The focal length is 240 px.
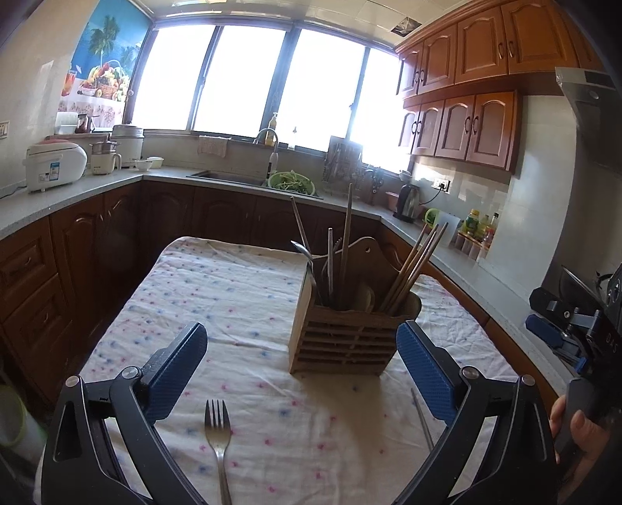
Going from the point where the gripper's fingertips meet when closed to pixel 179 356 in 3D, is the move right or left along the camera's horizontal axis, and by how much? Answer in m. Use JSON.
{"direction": "left", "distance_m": 0.047}

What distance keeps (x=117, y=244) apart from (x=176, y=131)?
1.13m

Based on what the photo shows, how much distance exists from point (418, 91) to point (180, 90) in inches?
73.64

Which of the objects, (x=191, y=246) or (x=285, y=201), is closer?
(x=191, y=246)

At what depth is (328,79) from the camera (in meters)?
1.60

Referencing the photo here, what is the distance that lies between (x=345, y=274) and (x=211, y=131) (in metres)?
1.90

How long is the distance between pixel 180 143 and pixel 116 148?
0.53 metres

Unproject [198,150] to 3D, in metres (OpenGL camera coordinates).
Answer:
(-0.749, 0.783, -1.560)

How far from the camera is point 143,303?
33.3 centimetres

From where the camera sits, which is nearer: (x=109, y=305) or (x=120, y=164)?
(x=109, y=305)

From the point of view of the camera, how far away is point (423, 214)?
1.61m

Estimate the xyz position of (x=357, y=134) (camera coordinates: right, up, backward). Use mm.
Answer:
(491, 1020, -1805)

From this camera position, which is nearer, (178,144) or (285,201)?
(285,201)

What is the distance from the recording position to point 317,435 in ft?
0.70

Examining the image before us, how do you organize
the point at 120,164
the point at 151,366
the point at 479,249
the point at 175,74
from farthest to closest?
the point at 175,74 > the point at 120,164 > the point at 479,249 > the point at 151,366

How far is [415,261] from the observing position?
307 millimetres

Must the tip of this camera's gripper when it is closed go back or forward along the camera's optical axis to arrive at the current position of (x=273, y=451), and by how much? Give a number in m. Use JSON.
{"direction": "forward", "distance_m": 0.054}

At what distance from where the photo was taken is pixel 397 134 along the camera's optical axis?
1687mm

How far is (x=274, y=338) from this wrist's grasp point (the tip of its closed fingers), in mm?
242

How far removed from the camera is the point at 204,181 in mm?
1168

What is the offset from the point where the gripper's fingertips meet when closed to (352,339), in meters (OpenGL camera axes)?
(0.066, -0.070, -0.148)

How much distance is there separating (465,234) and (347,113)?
1359 mm

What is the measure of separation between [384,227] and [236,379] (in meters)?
1.19

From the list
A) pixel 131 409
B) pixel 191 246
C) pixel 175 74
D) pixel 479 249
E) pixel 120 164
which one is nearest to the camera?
pixel 131 409

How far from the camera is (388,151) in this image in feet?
6.11

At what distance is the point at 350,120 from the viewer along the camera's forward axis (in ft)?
5.74

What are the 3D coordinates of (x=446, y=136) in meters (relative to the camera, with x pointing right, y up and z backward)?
(0.883, 0.711, -1.113)
